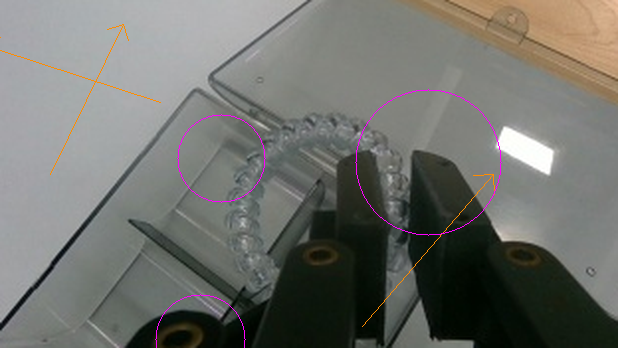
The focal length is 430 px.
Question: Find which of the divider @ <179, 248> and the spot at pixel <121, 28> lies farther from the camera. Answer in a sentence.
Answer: That's the spot at pixel <121, 28>.

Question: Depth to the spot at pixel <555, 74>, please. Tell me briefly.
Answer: Somewhere near 20.2 centimetres.

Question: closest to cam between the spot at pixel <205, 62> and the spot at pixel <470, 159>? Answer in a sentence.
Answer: The spot at pixel <470, 159> is nearer the lens.

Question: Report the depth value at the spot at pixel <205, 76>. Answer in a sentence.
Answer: Its depth is about 23.7 centimetres.

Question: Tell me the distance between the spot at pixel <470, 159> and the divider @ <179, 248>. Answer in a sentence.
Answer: It comes to 14.2 centimetres.

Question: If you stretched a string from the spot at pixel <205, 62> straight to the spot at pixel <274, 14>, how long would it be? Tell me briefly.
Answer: Best guess: 4.7 centimetres.

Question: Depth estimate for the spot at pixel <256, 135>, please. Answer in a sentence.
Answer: It's roughly 21.5 centimetres from the lens.

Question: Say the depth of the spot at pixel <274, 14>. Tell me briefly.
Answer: Somewhere near 24.2 centimetres.

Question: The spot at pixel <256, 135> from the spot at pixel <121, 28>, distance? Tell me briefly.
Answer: 11.0 centimetres or so.

